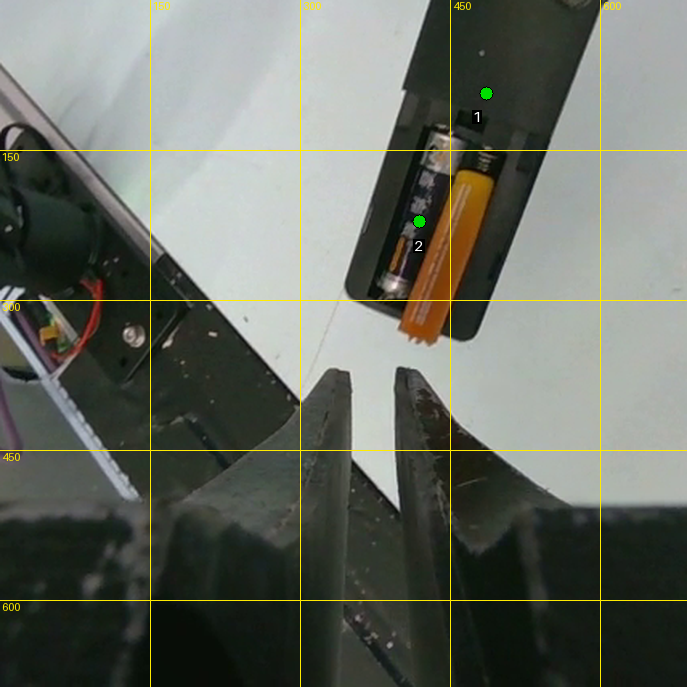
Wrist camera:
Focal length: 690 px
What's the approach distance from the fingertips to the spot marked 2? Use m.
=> about 0.045m
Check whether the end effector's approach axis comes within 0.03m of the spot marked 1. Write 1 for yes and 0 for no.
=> 0
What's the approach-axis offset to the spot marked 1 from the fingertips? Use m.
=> about 0.058m
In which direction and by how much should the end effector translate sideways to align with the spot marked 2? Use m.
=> 0.012m right
